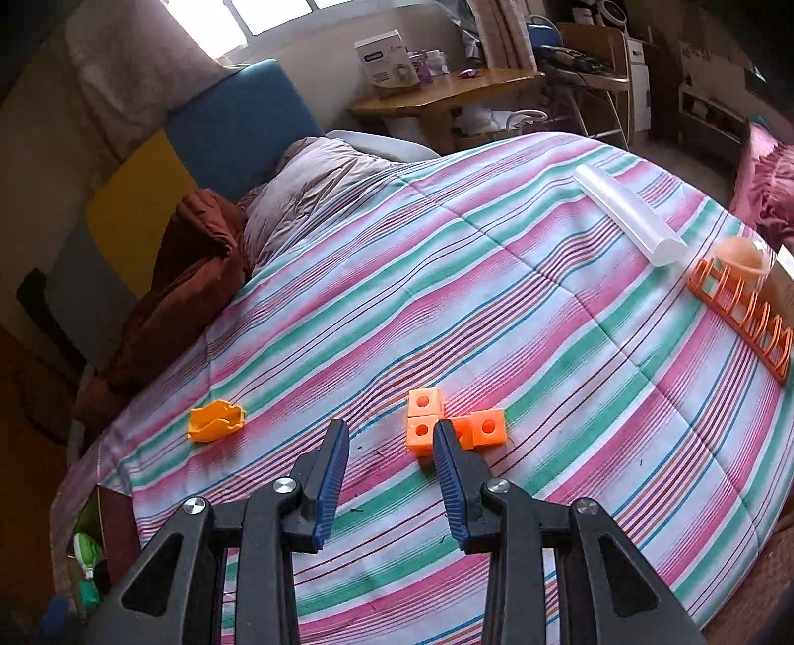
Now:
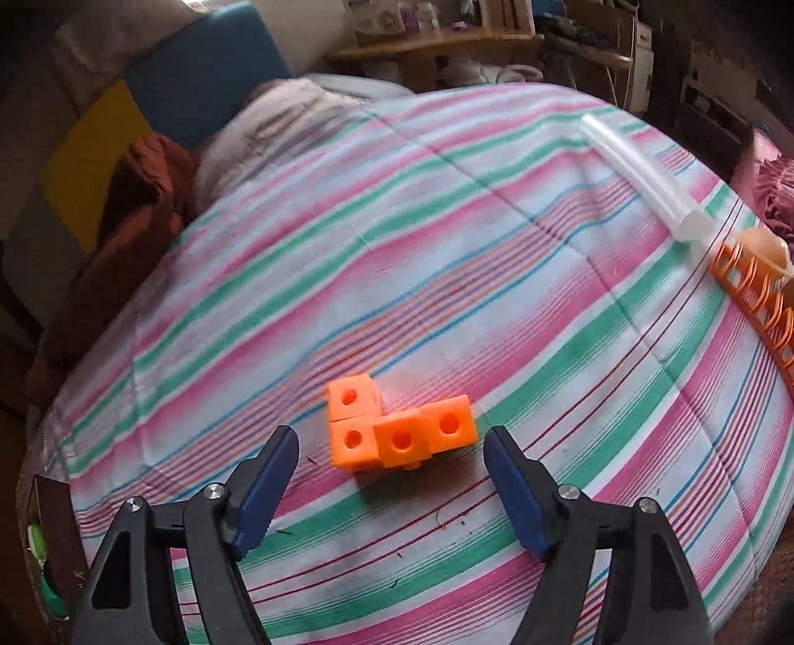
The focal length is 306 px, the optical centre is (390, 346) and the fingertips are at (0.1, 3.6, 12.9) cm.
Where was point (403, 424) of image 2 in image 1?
[457, 424]
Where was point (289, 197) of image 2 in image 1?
[344, 256]
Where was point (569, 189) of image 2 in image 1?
[564, 239]
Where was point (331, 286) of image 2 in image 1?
[387, 328]
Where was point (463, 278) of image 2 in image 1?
[484, 318]
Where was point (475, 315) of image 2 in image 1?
[494, 345]
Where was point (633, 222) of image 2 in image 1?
[618, 258]
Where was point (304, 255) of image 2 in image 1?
[363, 305]
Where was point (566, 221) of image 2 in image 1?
[561, 267]
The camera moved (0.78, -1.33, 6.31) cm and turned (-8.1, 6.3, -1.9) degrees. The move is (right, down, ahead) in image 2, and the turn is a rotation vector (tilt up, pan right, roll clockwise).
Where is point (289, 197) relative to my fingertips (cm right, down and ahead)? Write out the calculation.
Match in image 1: (344, 256)
Lens distortion: too large to triangulate
Depth by eye ≈ 24.3 cm
Right of the camera ≈ -9.2 cm
Down from the camera ≈ -13.6 cm
From the fingertips = (right, down, depth) − fingertips = (-9.2, -13.6, 24.3) − (0.1, 3.6, 12.9) = (-9.3, -17.2, 11.4) cm
Between the fingers? no
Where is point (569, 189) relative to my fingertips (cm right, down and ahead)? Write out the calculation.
Match in image 1: (564, 239)
Lens distortion: too large to triangulate
Depth by eye ≈ 17.4 cm
Right of the camera ≈ 13.1 cm
Down from the camera ≈ -11.5 cm
From the fingertips = (right, down, depth) − fingertips = (13.1, -11.5, 17.4) − (0.1, 3.6, 12.9) = (13.0, -15.1, 4.5) cm
Between the fingers? no
